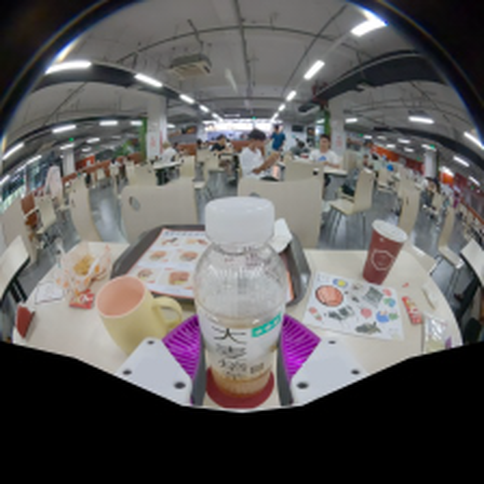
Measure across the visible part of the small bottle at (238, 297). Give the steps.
Actual size ≈ 4.7 cm
Endpoints: (195, 297), (284, 297)
Size in the image = 284 - 195 = 89 px
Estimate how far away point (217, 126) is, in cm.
678.8
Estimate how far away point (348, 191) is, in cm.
227.9
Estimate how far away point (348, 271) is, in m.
0.387
